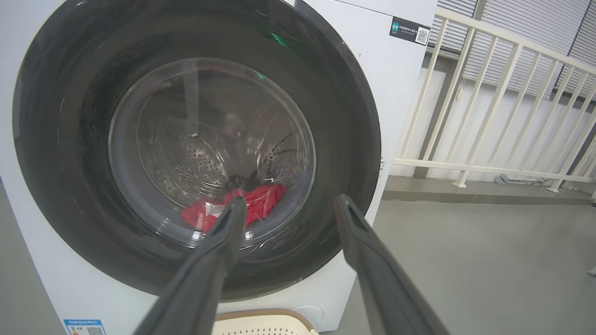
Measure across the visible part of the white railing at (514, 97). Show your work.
Actual size: about 79.6 cm
Edges: (492, 173), (531, 41)
Apparent size = sqrt((531 - 492)^2 + (173 - 41)^2) = 138 px
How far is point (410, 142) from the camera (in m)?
1.356
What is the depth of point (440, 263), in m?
0.863
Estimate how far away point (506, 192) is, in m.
1.313
